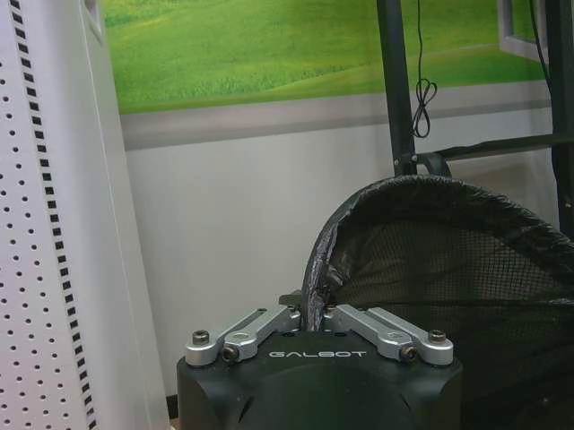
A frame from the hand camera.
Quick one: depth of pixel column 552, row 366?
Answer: 247 mm.
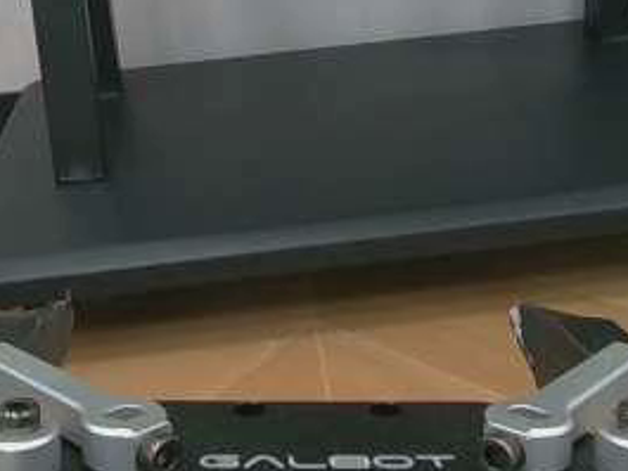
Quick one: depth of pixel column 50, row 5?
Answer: 668 mm.
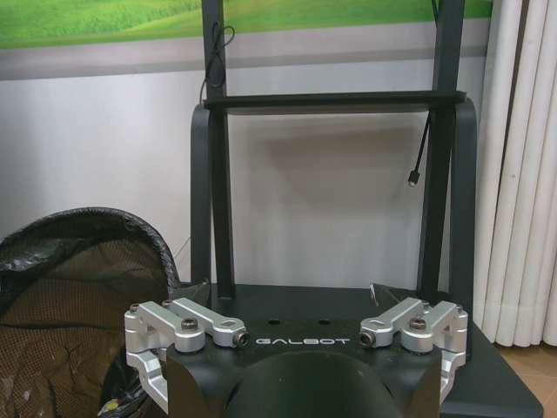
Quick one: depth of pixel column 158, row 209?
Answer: 1032 mm.
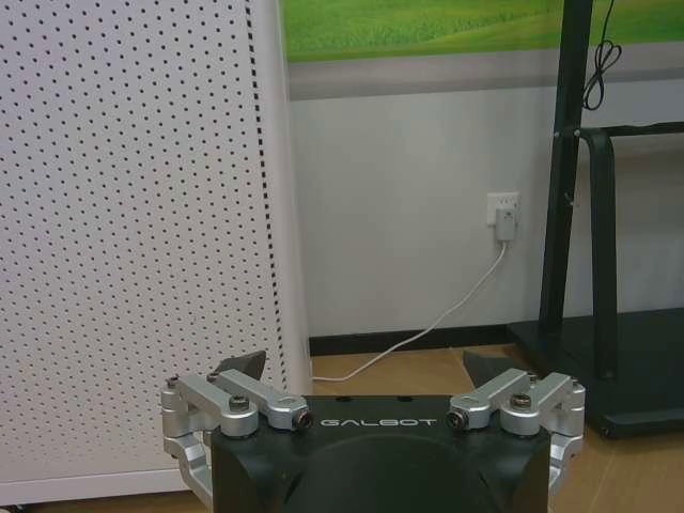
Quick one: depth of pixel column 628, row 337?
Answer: 1017 mm.
